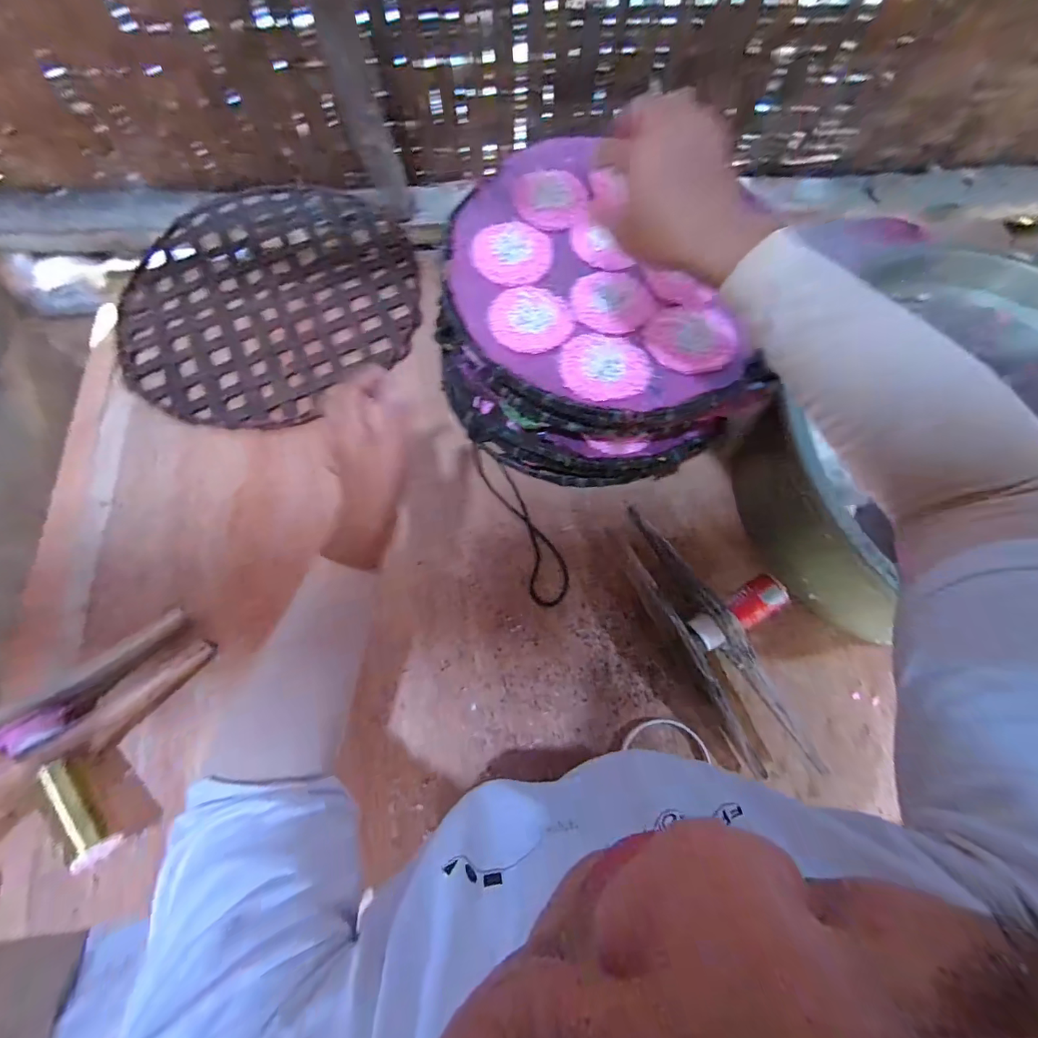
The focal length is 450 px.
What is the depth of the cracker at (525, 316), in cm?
43.0
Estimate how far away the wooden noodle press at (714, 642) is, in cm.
43.6
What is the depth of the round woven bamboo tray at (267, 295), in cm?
59.4
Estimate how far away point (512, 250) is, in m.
0.46
